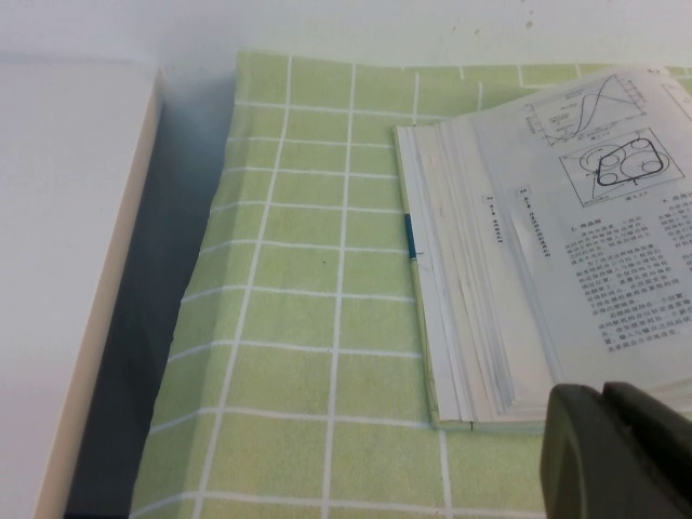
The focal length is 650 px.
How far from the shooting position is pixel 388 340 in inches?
12.87

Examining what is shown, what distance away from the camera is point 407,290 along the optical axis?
1.167ft

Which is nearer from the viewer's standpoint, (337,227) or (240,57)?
(337,227)

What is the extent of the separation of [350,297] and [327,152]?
0.155 metres

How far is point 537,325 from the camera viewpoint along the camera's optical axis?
319 millimetres

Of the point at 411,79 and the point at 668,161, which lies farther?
the point at 411,79

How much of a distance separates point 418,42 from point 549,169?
21.3 centimetres

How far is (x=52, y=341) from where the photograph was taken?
0.332 metres

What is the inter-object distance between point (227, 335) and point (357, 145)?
205mm

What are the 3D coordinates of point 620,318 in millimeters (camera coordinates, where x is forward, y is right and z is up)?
(304, 128, -23)

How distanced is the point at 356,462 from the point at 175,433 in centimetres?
8.2

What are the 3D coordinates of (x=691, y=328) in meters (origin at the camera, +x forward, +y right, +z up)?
(0.286, 0.152, -0.026)

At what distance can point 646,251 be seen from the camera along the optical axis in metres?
0.326

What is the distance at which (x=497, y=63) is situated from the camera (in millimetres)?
576

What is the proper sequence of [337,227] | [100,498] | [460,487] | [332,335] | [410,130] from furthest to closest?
1. [100,498]
2. [410,130]
3. [337,227]
4. [332,335]
5. [460,487]

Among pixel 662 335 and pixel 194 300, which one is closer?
pixel 662 335

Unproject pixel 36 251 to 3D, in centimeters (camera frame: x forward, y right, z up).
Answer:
(38.3, -17.8, 1.0)

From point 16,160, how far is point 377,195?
251 mm

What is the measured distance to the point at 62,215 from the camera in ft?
1.343

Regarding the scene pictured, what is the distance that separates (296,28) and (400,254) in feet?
0.879

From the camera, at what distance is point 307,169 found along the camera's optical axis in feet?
1.481

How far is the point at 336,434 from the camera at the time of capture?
285 mm

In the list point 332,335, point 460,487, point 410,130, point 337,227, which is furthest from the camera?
point 410,130
